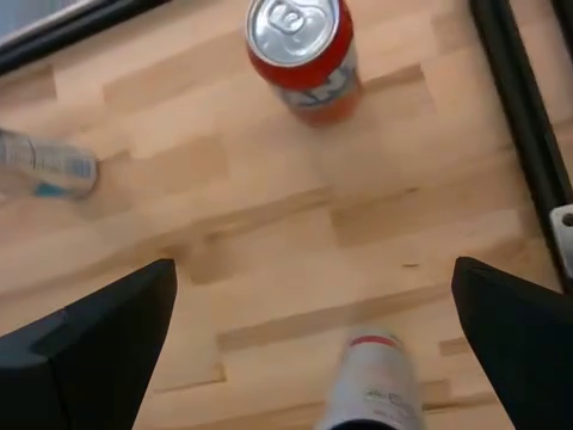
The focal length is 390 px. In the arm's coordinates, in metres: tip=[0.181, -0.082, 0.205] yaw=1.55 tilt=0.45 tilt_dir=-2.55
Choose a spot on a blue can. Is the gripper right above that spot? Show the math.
Blue can: pixel (1, 155)
Where the gripper would land: (370, 240)
Error right in the picture ≈ -0.263 m
Error up in the picture ≈ 0.065 m
Picture right, in the arm's axes = (cos(yaw), sin(yaw)) = (cos(1.55), sin(1.55)) = (0.021, 1.000)
Picture up, in the arm's axes = (-sin(yaw), cos(yaw)) = (-1.000, 0.021)
Move = error right × picture right + error up × picture up = -0.263 × (0.021, 1.000) + 0.065 × (-1.000, 0.021) = (-0.071, -0.262) m
Target = tip + move = (0.181, -0.082) + (-0.071, -0.262) = (0.110, -0.344) m
Distance to move = √((-0.071)² + (-0.262)²) = 0.271 m
Lined up (within 0.02 m)? 0.271 ≥ 0.02, so no
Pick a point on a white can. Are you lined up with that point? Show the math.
White can: pixel (369, 382)
Where the gripper would land: (370, 240)
Error right in the picture ≈ 0.006 m
Error up in the picture ≈ -0.070 m
Picture right, in the arm's axes = (cos(yaw), sin(yaw)) = (cos(1.55), sin(1.55)) = (0.021, 1.000)
Picture up, in the arm's axes = (-sin(yaw), cos(yaw)) = (-1.000, 0.021)
Move = error right × picture right + error up × picture up = 0.006 × (0.021, 1.000) + (-0.070) × (-1.000, 0.021) = (0.070, 0.005) m
Target = tip + move = (0.181, -0.082) + (0.070, 0.005) = (0.251, -0.077) m
Distance to move = √(0.070² + 0.005²) = 0.070 m
Lined up (within 0.02 m)? 0.070 ≥ 0.02, so no
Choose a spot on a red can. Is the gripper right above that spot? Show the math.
Red can: pixel (305, 54)
Where the gripper would land: (370, 240)
Error right in the picture ≈ -0.029 m
Error up in the picture ≈ 0.111 m
Picture right, in the arm's axes = (cos(yaw), sin(yaw)) = (cos(1.55), sin(1.55)) = (0.021, 1.000)
Picture up, in the arm's axes = (-sin(yaw), cos(yaw)) = (-1.000, 0.021)
Move = error right × picture right + error up × picture up = -0.029 × (0.021, 1.000) + 0.111 × (-1.000, 0.021) = (-0.112, -0.027) m
Target = tip + move = (0.181, -0.082) + (-0.112, -0.027) = (0.069, -0.109) m
Distance to move = √((-0.112)² + (-0.027)²) = 0.115 m
Lined up (within 0.02 m)? 0.115 ≥ 0.02, so no
